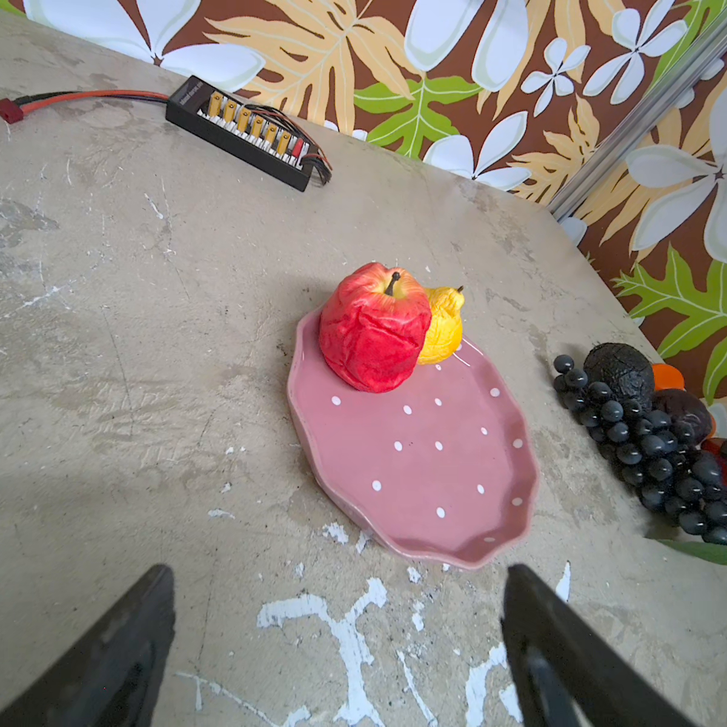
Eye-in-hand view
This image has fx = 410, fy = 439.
Question: For the green leaf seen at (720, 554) to end up at the pink polka-dot fruit bowl seen at (421, 458), does it shift right or left?
Answer: left

Question: Would a 100 millimetres forward shift leave the gripper's fingertips short of the green leaf?
Answer: yep

Question: Would the fingertips overshoot the level of the pink polka-dot fruit bowl seen at (421, 458) were the gripper moved 70 millimetres forward along its axis?
Answer: nope

